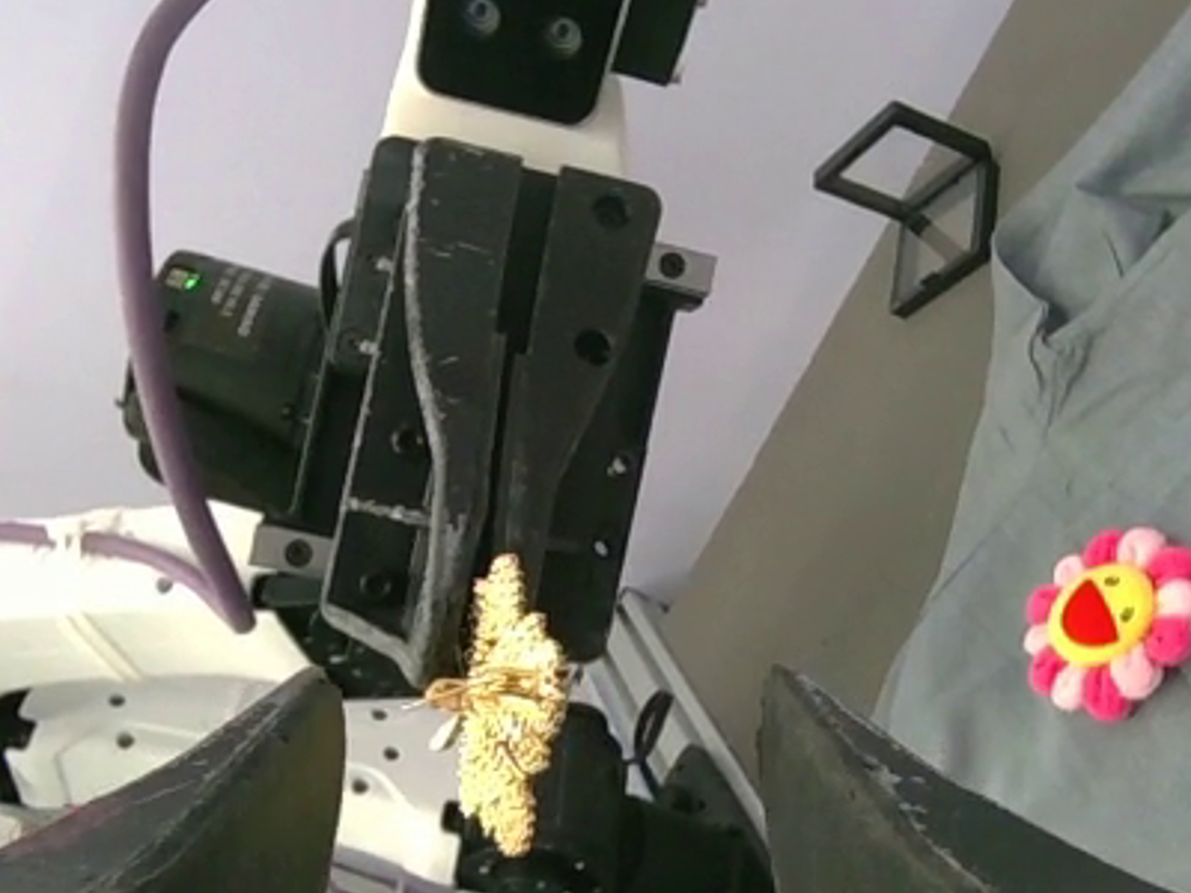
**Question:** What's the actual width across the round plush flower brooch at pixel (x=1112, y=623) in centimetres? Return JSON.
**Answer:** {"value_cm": 6.9}

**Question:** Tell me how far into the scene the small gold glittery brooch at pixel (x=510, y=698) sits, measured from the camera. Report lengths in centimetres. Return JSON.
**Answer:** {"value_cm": 15.1}

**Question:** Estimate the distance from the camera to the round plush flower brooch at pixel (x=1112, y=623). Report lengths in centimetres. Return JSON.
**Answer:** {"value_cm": 40.3}

